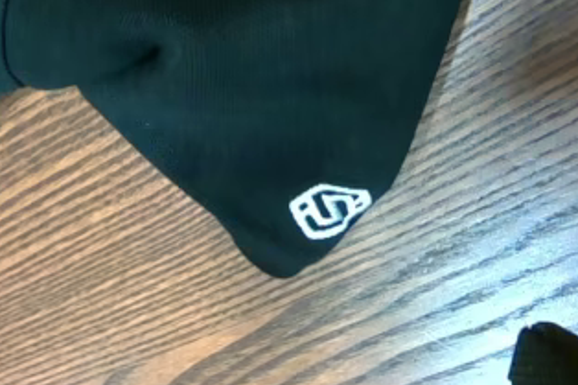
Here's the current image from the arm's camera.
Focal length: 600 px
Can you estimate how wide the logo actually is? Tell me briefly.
The real width of the logo is roughly 1.5 centimeters.
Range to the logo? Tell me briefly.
The estimated depth of the logo from the camera is 13.5 centimeters.
